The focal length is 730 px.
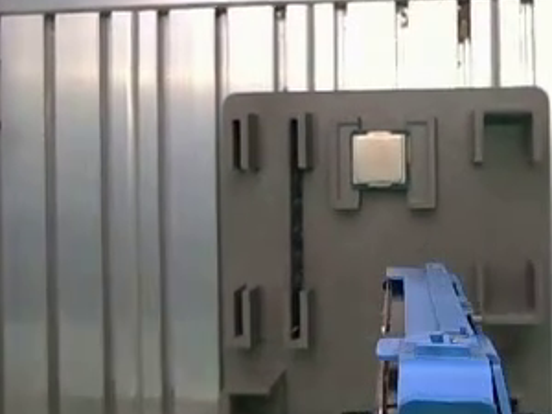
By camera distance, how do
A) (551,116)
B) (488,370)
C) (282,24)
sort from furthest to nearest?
(282,24)
(551,116)
(488,370)

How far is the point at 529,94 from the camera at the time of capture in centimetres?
43.3

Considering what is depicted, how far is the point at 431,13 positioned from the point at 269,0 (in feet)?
0.35

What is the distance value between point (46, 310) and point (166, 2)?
22.3 centimetres

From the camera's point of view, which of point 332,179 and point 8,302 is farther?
point 8,302

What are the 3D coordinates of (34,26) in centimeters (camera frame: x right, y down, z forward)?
(-16.2, -12.3, 51.7)

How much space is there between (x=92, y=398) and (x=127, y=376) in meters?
0.03

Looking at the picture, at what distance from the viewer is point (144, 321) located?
0.51 metres

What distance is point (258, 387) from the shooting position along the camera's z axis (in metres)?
0.45

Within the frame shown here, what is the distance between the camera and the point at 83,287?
0.52 metres

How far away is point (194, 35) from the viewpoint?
0.49 m

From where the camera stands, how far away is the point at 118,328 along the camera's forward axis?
0.51 meters

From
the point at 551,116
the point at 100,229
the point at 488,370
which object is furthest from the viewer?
the point at 100,229

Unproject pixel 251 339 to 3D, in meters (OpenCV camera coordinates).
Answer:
(-0.014, 0.081, 0.461)

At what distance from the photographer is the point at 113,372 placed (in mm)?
520

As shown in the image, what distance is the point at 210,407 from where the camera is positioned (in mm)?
502

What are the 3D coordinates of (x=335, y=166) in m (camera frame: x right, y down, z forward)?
(0.038, -0.025, 0.455)

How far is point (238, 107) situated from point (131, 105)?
0.249 feet

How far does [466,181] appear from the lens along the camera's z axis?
0.44 meters

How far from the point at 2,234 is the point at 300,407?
23.5 centimetres

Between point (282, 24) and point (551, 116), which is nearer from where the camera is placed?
point (551, 116)

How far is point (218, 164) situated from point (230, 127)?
0.04 m

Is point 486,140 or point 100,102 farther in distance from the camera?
point 100,102
